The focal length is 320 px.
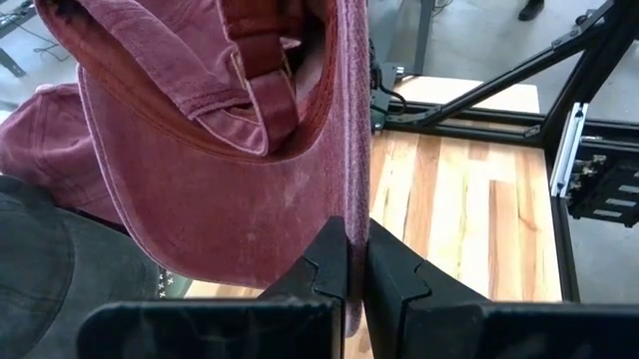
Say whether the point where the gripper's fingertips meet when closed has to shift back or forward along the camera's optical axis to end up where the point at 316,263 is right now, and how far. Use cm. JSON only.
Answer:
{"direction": "back", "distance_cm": 3.7}

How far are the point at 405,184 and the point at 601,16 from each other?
0.350 meters

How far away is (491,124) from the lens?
0.635 m

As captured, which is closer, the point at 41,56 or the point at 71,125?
the point at 71,125

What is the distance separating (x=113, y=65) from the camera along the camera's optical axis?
16.1cm

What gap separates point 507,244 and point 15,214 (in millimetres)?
607

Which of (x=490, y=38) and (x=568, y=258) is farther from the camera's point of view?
(x=490, y=38)

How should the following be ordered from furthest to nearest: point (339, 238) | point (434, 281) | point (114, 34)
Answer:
point (114, 34), point (339, 238), point (434, 281)

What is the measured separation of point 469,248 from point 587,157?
0.304 metres

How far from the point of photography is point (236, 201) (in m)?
0.184

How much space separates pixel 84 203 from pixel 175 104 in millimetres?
266

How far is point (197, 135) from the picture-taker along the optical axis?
17.7 cm

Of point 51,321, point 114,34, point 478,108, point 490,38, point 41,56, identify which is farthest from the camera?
point 41,56

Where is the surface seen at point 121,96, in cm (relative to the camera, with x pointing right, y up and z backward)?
(-10.2, 4.4, -16.3)

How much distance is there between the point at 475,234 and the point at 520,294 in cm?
10.4

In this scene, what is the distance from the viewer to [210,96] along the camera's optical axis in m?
0.170

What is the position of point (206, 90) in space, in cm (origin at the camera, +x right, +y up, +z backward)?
(-6.1, 4.9, -17.0)

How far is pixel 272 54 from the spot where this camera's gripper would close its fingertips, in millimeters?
95

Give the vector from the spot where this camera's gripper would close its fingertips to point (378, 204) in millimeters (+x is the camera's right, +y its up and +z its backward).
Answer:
(91, -21, -464)

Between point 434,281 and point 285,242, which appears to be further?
point 285,242

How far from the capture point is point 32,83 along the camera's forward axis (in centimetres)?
259.7

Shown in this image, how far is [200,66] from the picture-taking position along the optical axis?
17.1cm

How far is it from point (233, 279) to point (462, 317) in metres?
0.166

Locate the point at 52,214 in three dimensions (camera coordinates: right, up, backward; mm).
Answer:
(-267, -33, -318)

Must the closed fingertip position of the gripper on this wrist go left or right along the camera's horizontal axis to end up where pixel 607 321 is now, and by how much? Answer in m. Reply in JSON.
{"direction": "right", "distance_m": 0.021}

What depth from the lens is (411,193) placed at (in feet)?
1.895

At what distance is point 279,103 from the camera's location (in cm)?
15.7
